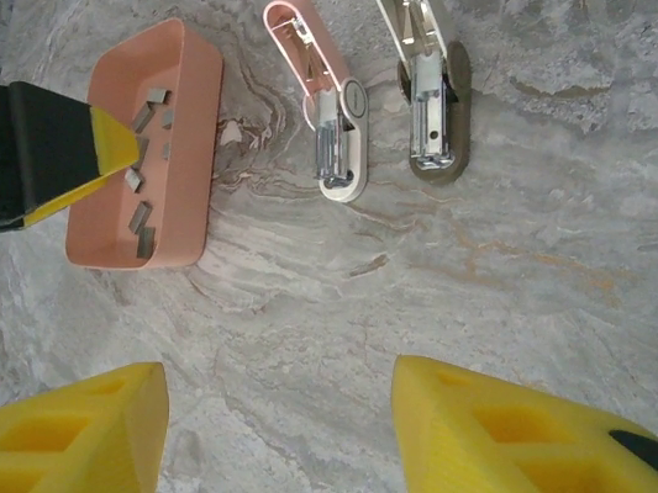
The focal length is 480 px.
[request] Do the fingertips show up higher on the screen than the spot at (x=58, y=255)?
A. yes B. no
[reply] B
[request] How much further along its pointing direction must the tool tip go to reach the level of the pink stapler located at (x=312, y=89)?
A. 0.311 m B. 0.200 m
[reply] B
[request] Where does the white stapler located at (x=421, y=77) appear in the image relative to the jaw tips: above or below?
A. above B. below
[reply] A
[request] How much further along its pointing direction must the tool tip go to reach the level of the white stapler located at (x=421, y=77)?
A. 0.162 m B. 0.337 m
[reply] A
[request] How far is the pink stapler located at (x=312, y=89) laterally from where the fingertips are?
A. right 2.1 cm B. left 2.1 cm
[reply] A
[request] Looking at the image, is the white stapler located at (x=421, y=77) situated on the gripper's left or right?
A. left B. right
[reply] B
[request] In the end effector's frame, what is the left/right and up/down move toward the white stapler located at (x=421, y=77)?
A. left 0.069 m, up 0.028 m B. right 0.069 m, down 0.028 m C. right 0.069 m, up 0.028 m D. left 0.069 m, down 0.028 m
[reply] C
